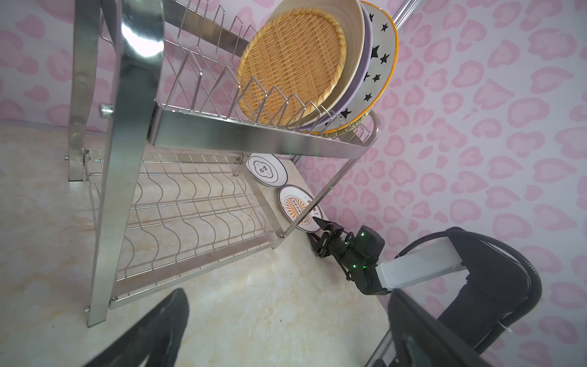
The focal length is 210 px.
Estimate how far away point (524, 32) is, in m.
0.531
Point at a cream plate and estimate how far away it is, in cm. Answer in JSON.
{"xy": [296, 199], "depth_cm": 79.5}
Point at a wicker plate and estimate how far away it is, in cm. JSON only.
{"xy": [294, 55], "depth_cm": 31.5}
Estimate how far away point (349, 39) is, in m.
0.268
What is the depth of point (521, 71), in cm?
53.6
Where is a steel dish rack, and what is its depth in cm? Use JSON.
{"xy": [184, 216], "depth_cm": 49.2}
